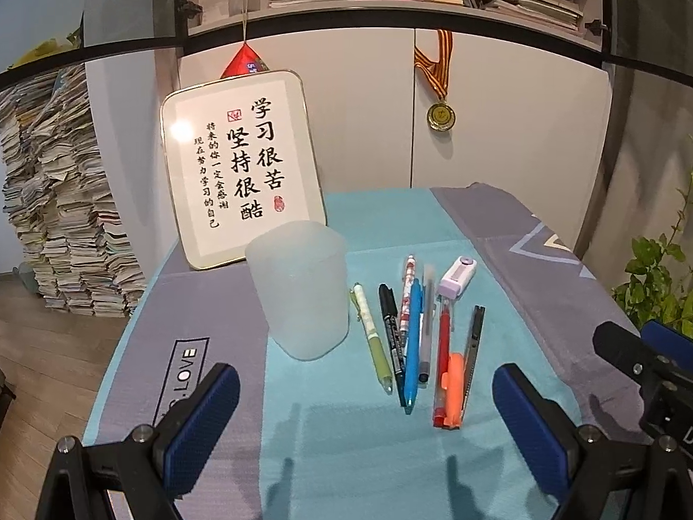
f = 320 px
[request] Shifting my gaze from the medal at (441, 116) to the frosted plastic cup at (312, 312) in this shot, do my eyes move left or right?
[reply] Left.
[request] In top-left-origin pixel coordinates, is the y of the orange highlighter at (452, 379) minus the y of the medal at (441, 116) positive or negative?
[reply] Positive.
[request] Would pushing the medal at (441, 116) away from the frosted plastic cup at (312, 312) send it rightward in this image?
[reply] Yes.
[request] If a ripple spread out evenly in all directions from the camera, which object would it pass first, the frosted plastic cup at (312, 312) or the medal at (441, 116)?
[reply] The frosted plastic cup.
